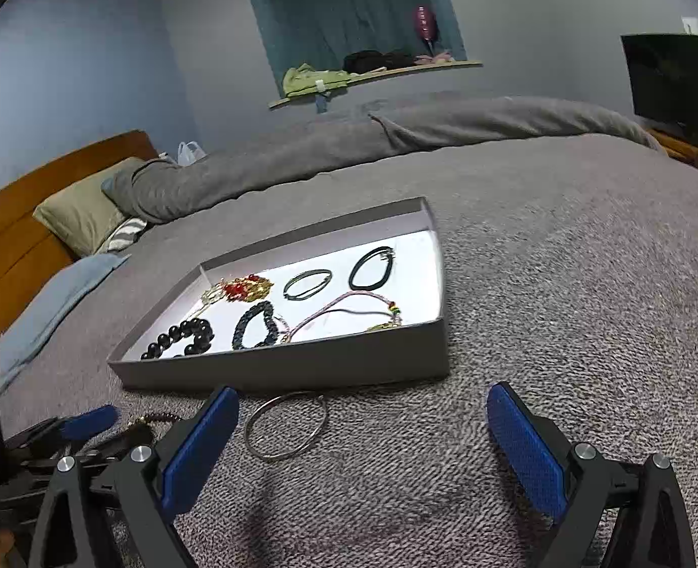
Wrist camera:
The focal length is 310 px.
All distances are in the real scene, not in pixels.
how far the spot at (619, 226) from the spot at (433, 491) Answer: Straight line: 281 mm.
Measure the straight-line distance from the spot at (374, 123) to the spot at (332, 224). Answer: My estimate is 555 mm.
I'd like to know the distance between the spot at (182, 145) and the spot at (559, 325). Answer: 2422 mm
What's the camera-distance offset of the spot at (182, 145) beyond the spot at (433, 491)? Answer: Something like 1778 mm.
